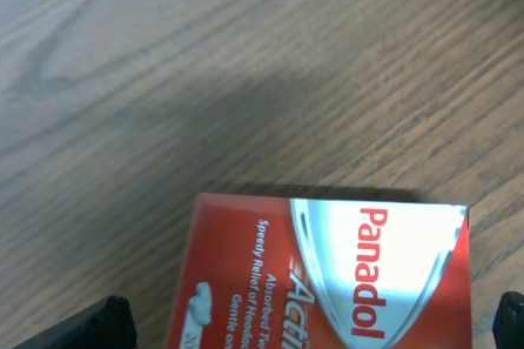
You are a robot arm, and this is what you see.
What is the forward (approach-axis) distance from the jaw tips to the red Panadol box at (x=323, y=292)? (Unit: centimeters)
roughly 1.3 centimetres
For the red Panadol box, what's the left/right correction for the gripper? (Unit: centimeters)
right by 0.6 centimetres
